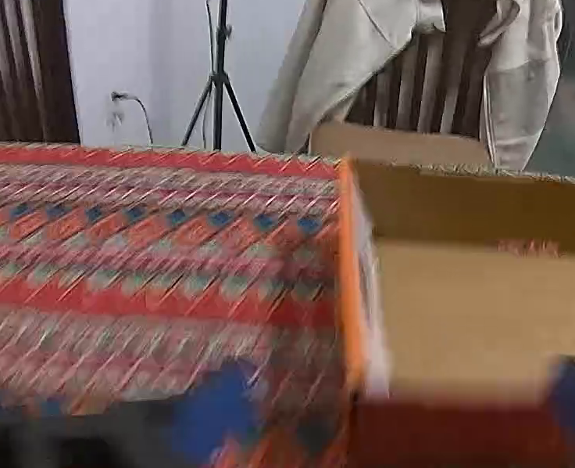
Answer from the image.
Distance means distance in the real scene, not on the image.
What's the as-the-crow-flies distance from the point at column 394, row 431 to the point at column 573, row 214? Tell me briefly. Somewhere around 25.9 centimeters.
In this picture, how far from the camera is the point at column 371, row 230? Tell me briefly. Estimated at 44.1 centimeters.
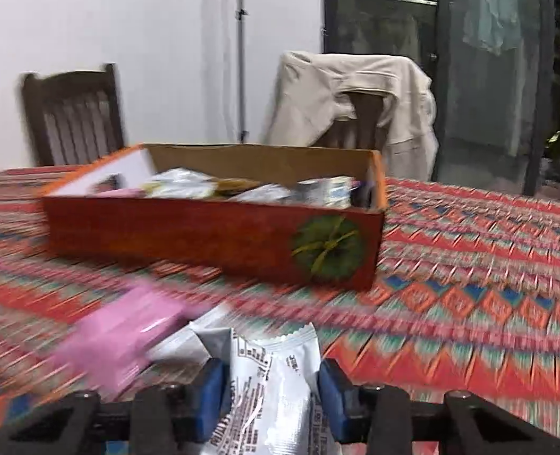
What's the as-the-crow-flies distance from the point at column 455, row 104 to the point at column 439, row 211? Tell me briefly. Somewhere around 200.9 centimeters.
In this picture, how far from the camera is the point at column 439, row 211? Tell me briefly. Estimated at 49.0 centimeters.
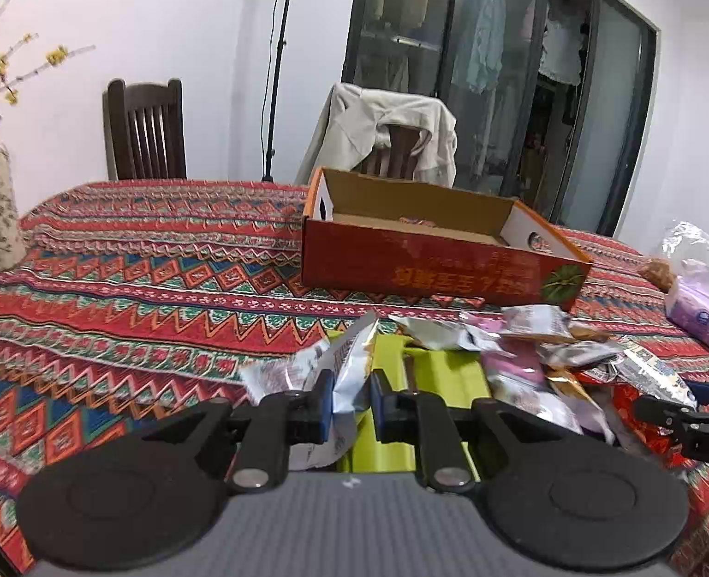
What's the as-the-crow-flies distance from the point at column 470, row 68 to the point at column 227, row 380? Tell me briefly. Somewhere around 266.5 centimeters.
In this picture, how far from the camera is the point at column 66, row 188? Tell me briefly. Estimated at 50.8 centimeters.
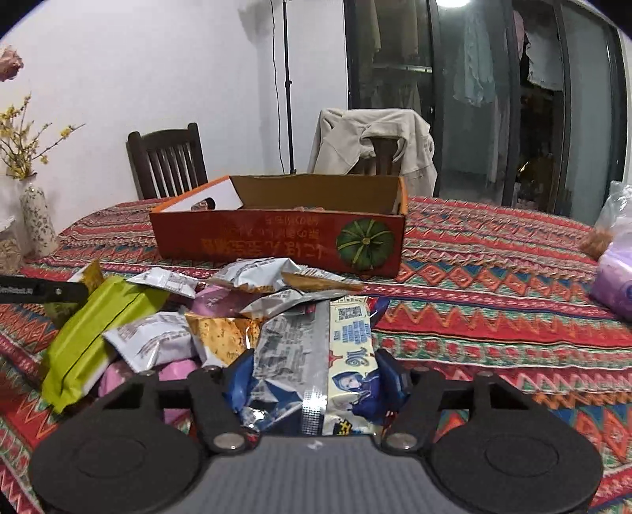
What's the as-the-crow-flies distance from the point at column 347, row 408 to the point at column 228, row 299? Tell me briefly. Somewhere around 16.6 centimeters.
In this picture, how far from the camera is the point at column 344, row 354? Tell me briefly. Estimated at 13.0 centimeters.
